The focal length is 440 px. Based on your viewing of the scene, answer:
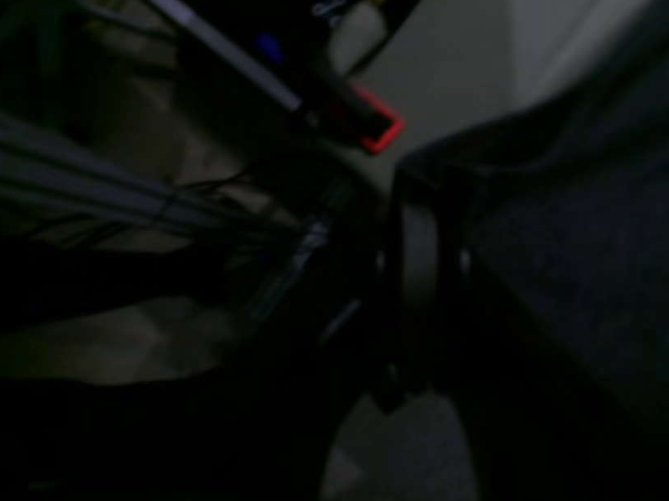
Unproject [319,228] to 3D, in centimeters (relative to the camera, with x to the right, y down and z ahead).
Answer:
(-3.0, -5.2, 110.3)

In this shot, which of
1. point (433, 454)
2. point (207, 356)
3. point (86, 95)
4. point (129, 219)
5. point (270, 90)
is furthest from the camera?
point (86, 95)

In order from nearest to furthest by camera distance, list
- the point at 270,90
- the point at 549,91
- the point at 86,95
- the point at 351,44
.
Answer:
the point at 549,91
the point at 351,44
the point at 270,90
the point at 86,95

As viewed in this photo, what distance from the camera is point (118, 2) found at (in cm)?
144.6

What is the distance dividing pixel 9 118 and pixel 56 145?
0.04 m

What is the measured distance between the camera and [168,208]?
0.62m

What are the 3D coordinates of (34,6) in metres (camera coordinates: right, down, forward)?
(-0.820, -0.677, 1.379)

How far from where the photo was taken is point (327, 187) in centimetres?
115.6

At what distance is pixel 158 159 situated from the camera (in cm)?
134.2

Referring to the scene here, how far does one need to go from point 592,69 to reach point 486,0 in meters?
0.09

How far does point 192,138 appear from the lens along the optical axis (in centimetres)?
131.2

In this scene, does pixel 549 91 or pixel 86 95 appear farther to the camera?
pixel 86 95

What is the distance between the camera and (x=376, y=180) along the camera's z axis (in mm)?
316

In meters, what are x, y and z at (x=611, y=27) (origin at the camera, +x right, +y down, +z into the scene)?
(0.186, -0.151, 0.276)

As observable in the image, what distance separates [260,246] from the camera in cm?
95.4

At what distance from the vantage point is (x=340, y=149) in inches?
12.88

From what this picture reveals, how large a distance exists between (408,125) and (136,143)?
1.24 meters

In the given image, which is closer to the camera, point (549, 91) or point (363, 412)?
point (549, 91)

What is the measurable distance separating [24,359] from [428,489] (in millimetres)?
1181

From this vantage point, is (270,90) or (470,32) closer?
(470,32)

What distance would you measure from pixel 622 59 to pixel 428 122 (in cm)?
13.2

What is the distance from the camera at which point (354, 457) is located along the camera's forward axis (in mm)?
1068

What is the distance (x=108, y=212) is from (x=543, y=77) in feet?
1.59
